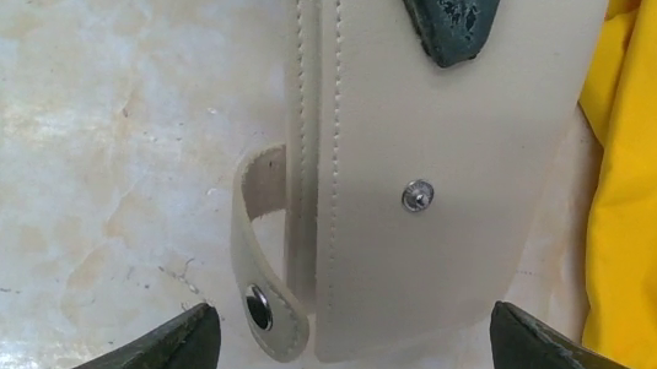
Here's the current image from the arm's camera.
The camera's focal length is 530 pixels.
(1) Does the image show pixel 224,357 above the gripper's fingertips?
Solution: nope
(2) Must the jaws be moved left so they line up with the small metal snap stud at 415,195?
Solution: nope
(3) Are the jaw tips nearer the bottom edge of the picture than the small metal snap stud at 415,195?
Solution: yep
